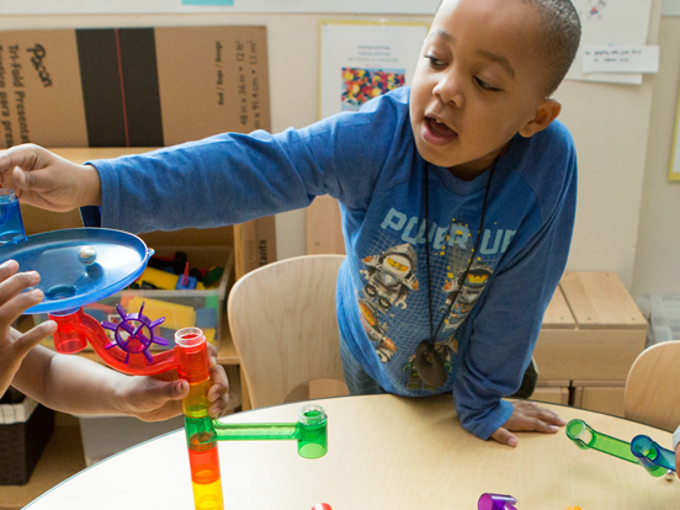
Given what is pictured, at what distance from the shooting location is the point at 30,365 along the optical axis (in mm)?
1172

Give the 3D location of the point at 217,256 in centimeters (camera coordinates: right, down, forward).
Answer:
(-35, 1, 265)

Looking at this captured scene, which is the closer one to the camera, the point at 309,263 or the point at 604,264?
the point at 309,263

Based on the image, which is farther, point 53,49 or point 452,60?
point 53,49

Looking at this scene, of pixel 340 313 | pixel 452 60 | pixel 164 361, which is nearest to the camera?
pixel 164 361

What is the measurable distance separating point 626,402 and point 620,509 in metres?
0.40

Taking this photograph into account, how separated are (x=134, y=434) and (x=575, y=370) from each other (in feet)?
3.94

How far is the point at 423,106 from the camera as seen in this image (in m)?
1.22

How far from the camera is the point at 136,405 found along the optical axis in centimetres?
100

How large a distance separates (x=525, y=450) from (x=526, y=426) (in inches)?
1.9

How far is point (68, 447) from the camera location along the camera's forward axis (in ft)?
8.81

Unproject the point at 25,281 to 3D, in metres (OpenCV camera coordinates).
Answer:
(-0.27, 0.02, 0.79)

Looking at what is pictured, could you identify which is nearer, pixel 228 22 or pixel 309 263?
pixel 309 263

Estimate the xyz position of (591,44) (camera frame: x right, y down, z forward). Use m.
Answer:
(0.67, -0.55, 2.42)

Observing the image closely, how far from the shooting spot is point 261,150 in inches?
49.4

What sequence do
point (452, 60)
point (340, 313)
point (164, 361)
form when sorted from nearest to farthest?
1. point (164, 361)
2. point (452, 60)
3. point (340, 313)

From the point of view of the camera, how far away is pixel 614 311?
2.40 m

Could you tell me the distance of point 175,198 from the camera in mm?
1164

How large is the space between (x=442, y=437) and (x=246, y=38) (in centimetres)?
148

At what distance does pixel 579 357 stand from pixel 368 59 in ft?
3.20

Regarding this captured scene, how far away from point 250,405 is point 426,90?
0.98m

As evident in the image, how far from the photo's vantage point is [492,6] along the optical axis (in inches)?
45.4

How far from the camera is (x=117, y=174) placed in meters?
1.12
